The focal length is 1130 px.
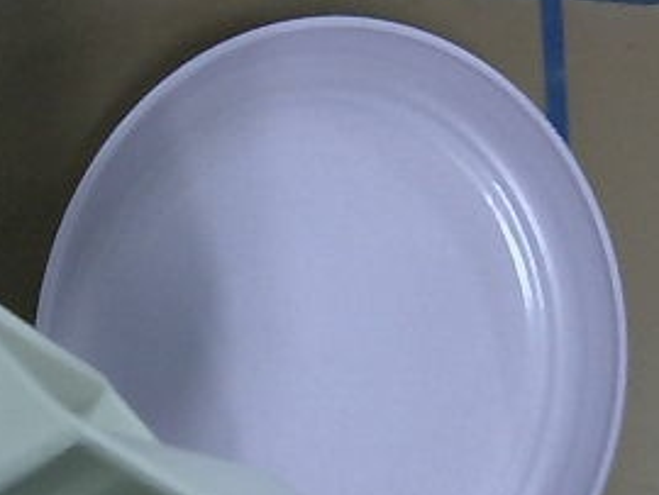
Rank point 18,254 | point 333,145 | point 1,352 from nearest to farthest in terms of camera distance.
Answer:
1. point 1,352
2. point 18,254
3. point 333,145

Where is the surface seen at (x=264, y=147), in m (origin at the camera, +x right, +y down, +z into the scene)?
(-0.019, -0.029, 0.335)

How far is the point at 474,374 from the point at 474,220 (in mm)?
50

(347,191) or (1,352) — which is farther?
(347,191)

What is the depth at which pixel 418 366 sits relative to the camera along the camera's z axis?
361mm

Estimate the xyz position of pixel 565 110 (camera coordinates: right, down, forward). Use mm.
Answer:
(82, -47, 398)

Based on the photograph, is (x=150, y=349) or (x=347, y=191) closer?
(x=150, y=349)

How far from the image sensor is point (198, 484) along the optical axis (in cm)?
18.1

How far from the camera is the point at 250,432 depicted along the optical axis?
0.331 metres

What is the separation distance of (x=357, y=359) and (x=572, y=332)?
8.0 cm

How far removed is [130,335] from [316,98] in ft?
0.295

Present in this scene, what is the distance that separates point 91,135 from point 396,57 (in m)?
0.093

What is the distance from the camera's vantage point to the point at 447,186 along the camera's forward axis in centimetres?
36.7

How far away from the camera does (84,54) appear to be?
0.314m

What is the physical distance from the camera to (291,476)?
1.104 feet

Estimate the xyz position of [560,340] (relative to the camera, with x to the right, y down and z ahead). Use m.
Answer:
(0.078, 0.031, 0.382)

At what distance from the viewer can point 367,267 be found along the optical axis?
0.353m

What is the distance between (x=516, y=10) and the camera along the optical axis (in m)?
0.389

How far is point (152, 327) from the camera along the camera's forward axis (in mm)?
315

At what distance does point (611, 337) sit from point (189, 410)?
147 mm

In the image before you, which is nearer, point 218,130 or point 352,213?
point 218,130

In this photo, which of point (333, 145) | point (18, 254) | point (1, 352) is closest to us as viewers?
point (1, 352)

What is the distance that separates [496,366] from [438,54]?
10.5cm
